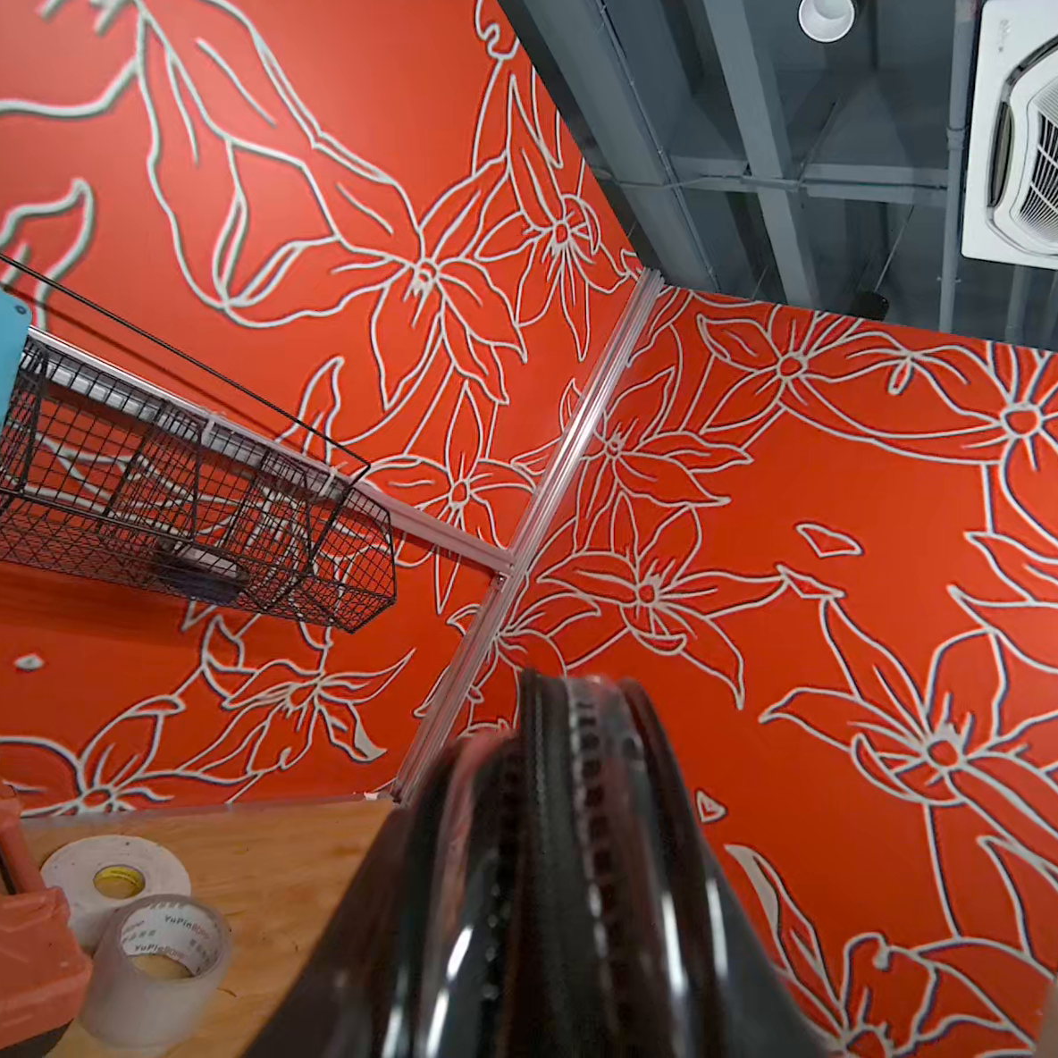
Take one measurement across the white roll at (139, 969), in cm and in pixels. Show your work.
True span ≈ 8.8 cm
Opposite edges: (95, 953), (210, 996)
Span in the image = sqrt((210 - 95)^2 + (996 - 953)^2) = 123 px
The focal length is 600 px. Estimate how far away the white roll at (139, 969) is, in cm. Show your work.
Depth = focal length * true span / span in the image = 600 * 8.8 / 123 = 42.9 cm
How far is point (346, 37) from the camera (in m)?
0.576
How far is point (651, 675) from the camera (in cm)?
88.4
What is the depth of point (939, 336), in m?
0.818
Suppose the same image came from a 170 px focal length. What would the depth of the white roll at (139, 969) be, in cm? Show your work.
Depth = focal length * true span / span in the image = 170 * 8.8 / 123 = 12.2 cm
